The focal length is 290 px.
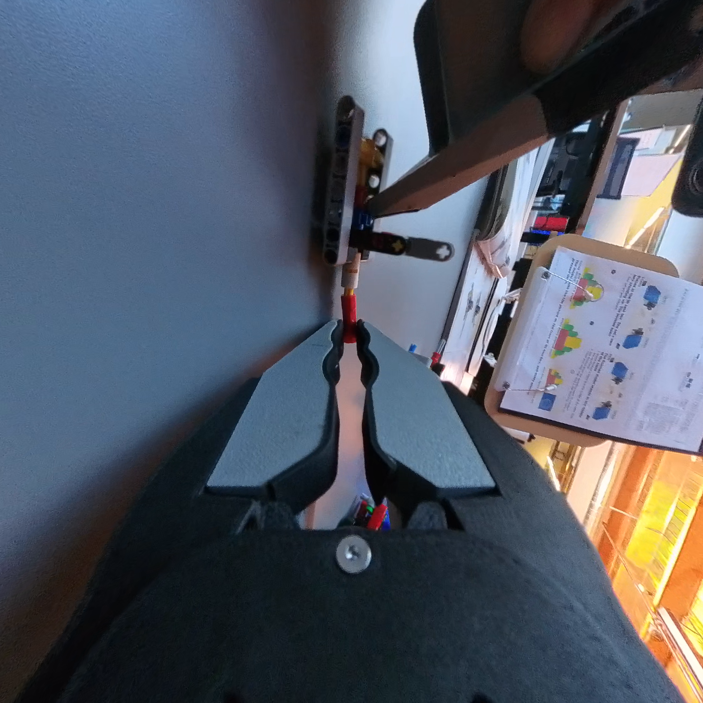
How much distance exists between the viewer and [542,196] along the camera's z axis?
2.12 m

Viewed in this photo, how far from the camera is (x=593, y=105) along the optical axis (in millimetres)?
88

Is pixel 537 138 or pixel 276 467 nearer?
pixel 276 467

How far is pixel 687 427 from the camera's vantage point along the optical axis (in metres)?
0.55

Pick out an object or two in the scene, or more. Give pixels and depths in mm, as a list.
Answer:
- white tube (350,277): 135 mm
- red sleeve (349,315): 141 mm
- small brick assembly (350,213): 117 mm
- grey table (152,190): 71 mm
- grey holed beam (338,182): 113 mm

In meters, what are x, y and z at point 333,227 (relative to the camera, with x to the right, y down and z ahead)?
(-0.007, -0.049, 0.116)

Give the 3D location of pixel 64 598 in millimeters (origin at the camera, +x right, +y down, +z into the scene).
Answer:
(-78, 67, 80)

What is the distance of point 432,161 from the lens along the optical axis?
10.6 cm

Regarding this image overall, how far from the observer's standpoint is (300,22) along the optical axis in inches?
3.54

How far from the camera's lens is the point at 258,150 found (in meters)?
0.09

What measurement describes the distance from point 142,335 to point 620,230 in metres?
6.67

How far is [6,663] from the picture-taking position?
73mm

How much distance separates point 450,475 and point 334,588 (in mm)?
34

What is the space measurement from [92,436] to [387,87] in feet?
0.57

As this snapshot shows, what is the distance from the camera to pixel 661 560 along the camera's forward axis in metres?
3.98

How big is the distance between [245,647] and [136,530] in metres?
0.03

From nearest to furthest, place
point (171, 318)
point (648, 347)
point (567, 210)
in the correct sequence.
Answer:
point (171, 318) < point (648, 347) < point (567, 210)

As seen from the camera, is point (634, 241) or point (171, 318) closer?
point (171, 318)
